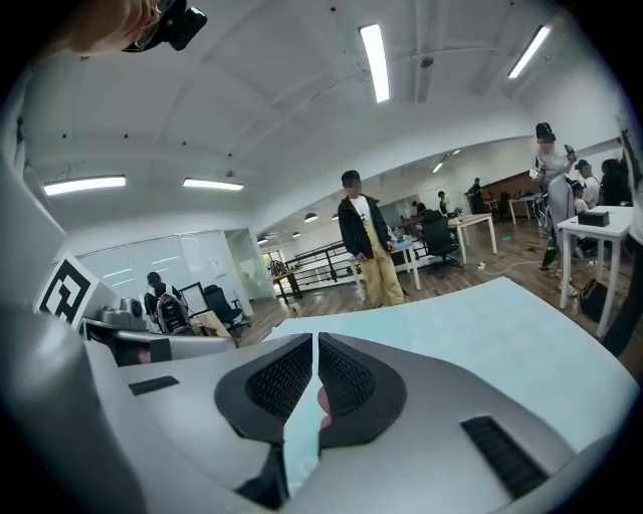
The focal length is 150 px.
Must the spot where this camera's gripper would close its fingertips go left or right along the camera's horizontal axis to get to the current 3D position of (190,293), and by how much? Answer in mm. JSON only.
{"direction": "left", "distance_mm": 1767}

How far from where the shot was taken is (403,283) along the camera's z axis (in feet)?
7.430

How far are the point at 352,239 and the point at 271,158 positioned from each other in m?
2.887

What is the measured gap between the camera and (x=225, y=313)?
2528 millimetres

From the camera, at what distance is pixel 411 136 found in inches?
84.14

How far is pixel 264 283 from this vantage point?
393.3 cm

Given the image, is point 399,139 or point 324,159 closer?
point 399,139

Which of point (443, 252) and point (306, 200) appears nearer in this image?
point (443, 252)

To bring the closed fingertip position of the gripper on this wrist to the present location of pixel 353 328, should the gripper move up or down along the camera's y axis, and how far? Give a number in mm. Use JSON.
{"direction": "down", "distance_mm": 236}

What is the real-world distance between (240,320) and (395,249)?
10.618 feet

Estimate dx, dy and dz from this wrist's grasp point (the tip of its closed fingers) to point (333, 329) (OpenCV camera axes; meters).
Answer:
(0.067, 0.261, 0.519)

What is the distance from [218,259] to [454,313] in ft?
12.034

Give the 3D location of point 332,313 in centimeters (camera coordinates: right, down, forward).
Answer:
(19.3, 84.6, 221.7)

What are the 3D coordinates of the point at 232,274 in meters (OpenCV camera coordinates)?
(-1.947, 0.379, 3.156)

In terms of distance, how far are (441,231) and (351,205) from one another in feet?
5.697

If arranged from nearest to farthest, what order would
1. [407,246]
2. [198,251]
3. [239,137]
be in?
[407,246]
[239,137]
[198,251]

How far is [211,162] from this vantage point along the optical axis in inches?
92.12

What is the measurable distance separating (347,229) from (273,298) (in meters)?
3.205

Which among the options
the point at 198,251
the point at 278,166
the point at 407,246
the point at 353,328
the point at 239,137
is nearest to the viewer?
the point at 353,328

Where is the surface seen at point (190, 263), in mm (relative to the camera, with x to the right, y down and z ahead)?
(-2447, 110, 2397)

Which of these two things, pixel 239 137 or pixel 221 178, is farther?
pixel 221 178

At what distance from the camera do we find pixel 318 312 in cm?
240.5

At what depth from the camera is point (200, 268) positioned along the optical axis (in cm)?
255.0

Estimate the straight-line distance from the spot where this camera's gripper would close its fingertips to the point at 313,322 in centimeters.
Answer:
69.1

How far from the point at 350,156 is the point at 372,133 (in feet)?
2.109

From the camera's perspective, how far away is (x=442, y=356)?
0.940 feet

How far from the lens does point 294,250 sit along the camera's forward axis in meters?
5.411
